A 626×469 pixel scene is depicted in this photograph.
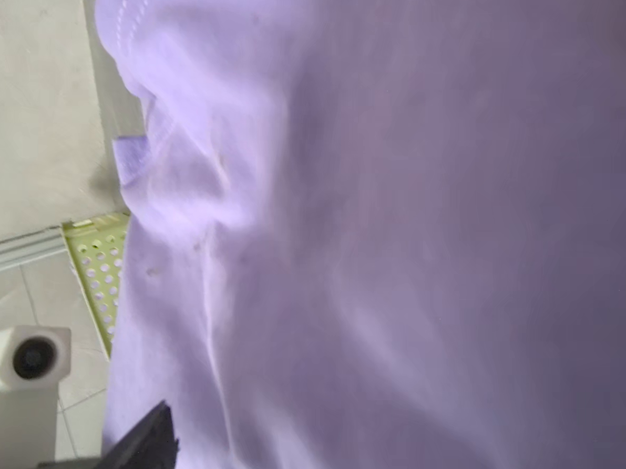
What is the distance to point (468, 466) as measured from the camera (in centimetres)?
6.5

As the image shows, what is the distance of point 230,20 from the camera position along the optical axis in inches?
3.41

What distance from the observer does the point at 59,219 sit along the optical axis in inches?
26.47

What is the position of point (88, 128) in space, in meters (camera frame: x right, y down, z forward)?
(-0.332, -0.148, 0.525)

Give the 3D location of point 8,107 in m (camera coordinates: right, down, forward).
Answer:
(-0.377, -0.149, 0.441)

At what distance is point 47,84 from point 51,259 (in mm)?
373

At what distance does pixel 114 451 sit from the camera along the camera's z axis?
0.078 meters

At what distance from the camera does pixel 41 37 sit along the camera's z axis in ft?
1.282

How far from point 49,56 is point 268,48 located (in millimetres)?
469

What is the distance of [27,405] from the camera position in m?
0.194

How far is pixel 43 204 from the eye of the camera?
61.4cm

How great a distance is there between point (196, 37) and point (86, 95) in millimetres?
490

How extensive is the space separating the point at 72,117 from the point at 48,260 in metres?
0.323

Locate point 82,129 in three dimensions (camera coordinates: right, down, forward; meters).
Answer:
(-0.338, -0.146, 0.522)

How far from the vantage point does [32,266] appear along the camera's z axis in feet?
2.213

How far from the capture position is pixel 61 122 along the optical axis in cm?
49.4

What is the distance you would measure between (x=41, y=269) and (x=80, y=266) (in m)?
0.339

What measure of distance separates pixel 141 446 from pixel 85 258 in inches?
16.78
